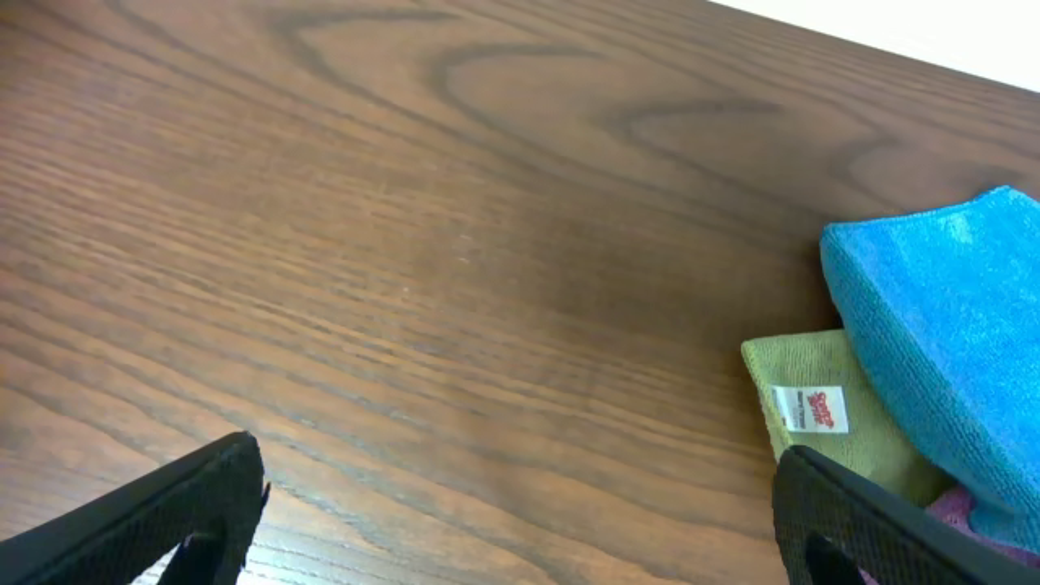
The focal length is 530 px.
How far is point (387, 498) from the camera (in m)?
0.238
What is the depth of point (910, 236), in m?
0.289
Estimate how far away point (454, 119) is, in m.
0.292
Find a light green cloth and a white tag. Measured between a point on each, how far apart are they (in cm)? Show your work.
Light green cloth: pixel (810, 358), depth ≈ 25.9 cm
White tag: pixel (810, 405), depth ≈ 24.5 cm
Offset across the image ≈ 2.2 cm
Depth offset = 25.9 − 24.5 = 1.4 cm
Distance = √(offset across the image² + depth offset²) = √(2.2² + 1.4²) = 2.6 cm
